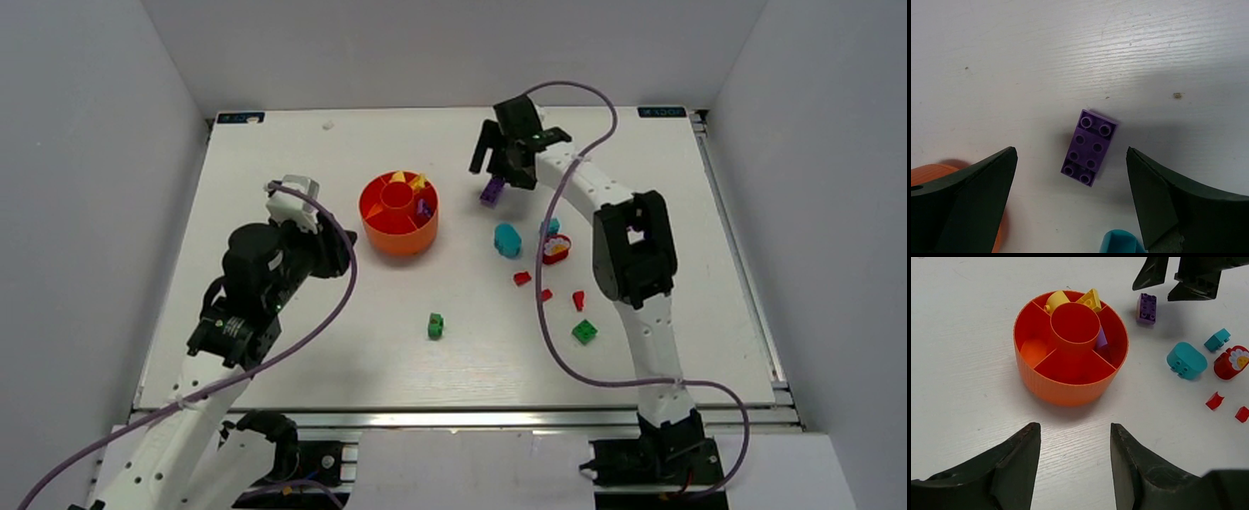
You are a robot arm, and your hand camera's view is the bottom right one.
Comparing how far the surface at <1084, 375> and the surface at <1135, 316> are from the camera, the farther is the surface at <1135, 316>.
In camera coordinates, the surface at <1147, 263> has a depth of 16 inches.
From the viewpoint of this photo, the white counter at <954, 315> is 17 inches away.
